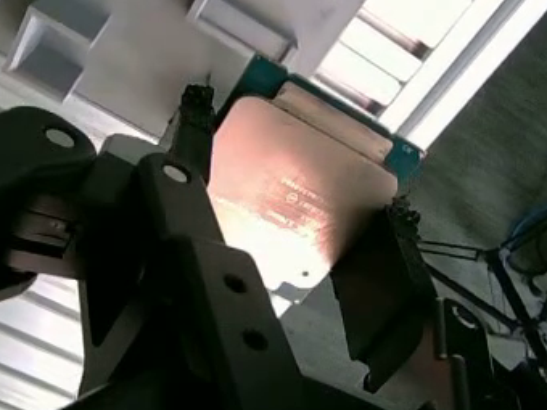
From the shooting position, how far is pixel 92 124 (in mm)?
372

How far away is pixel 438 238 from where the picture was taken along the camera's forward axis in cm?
146.4

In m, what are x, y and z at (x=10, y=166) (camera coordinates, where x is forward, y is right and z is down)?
(0.092, -0.038, -0.006)

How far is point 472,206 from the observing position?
1418mm

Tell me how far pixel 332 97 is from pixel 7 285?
0.250 ft

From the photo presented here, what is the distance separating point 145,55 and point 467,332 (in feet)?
0.891

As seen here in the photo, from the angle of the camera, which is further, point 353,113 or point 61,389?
point 61,389

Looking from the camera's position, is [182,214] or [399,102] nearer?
[182,214]

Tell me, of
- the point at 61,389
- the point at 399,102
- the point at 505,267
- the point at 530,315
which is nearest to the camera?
the point at 399,102

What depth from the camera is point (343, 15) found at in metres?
0.334

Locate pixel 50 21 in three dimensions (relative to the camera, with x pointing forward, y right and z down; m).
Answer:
(0.294, -0.104, -0.085)

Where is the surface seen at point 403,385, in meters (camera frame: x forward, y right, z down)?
(0.111, 0.022, 0.031)

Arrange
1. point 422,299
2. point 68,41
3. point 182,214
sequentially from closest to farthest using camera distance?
point 182,214 < point 422,299 < point 68,41

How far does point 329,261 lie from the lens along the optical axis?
15.5 cm

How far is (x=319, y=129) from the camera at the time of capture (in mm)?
138

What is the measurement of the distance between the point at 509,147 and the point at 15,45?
47.54 inches

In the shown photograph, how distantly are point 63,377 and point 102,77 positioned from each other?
0.252m

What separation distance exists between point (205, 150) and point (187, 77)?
0.236 meters

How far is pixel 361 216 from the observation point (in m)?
0.148

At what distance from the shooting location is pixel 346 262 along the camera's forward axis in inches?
6.04

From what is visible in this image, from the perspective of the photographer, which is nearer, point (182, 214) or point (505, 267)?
point (182, 214)

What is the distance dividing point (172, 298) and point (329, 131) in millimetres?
66

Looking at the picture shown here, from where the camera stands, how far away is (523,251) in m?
1.427
